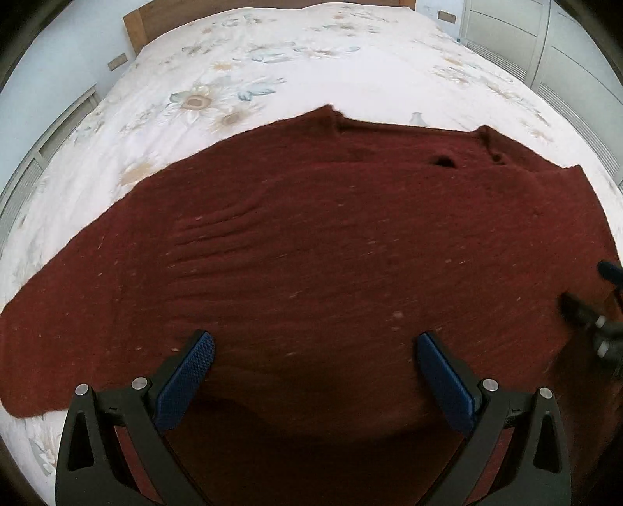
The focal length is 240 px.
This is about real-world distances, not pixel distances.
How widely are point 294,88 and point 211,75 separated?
0.229 meters

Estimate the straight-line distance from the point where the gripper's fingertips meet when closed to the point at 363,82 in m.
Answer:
0.311

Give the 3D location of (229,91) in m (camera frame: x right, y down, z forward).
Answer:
(-0.121, -0.241, 0.263)

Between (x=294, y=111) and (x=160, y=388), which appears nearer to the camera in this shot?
(x=160, y=388)

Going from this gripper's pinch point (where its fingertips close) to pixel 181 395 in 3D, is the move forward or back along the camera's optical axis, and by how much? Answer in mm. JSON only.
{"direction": "back", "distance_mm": 59}

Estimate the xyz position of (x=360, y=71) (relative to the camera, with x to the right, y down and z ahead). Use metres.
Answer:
(0.070, -0.295, 0.281)

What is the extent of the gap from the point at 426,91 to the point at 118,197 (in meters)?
0.400

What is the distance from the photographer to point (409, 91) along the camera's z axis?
244 mm

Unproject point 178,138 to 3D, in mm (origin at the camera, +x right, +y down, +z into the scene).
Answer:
(-152, -137, 211)

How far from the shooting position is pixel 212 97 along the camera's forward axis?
26.0 cm

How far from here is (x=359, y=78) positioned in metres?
0.263

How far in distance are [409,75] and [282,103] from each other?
0.760ft

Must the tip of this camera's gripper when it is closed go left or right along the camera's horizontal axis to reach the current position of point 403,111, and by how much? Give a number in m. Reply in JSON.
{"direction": "right", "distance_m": 0.098}

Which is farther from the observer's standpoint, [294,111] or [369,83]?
[369,83]

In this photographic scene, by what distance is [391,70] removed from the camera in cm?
28.6

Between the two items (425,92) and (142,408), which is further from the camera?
(425,92)

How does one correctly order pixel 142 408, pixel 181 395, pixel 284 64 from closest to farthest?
1. pixel 142 408
2. pixel 181 395
3. pixel 284 64

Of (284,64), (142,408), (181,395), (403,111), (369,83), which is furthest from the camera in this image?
(284,64)

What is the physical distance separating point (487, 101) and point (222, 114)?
1.334 ft

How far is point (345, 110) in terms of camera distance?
0.212 metres

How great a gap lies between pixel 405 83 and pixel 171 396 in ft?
1.325

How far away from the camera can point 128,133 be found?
248 mm

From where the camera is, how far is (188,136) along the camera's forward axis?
0.210 metres

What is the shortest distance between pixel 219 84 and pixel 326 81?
17.6cm

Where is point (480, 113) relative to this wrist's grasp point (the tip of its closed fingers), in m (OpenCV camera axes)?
(0.232, -0.242, 0.096)

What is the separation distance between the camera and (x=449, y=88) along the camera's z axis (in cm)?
26.1

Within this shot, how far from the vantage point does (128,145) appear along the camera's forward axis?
0.738 ft
